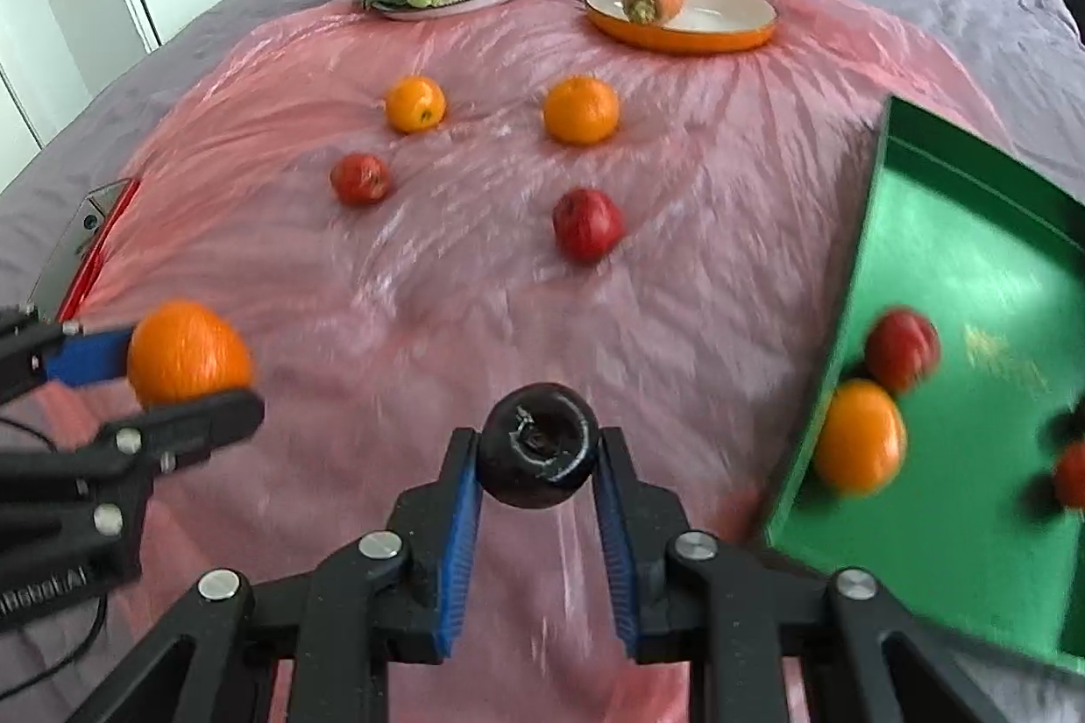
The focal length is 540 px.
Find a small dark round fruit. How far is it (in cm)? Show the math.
Pixel: (539, 441)
Endpoints: (527, 508), (548, 382)
Apparent size = sqrt((548 - 527)^2 + (508 - 382)^2) = 128 px
Actual size: about 2.7 cm
Depth = focal length * actual size / apparent size = 540 * 2.7 / 128 = 11.4 cm
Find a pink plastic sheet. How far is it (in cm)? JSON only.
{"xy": [387, 322], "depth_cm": 23.3}
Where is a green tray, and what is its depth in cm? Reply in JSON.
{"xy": [972, 216], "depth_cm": 25.0}
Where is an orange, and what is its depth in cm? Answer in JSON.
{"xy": [183, 353], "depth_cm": 13.2}
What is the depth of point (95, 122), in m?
0.430
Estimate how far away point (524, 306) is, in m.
0.230
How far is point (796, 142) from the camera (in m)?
0.282
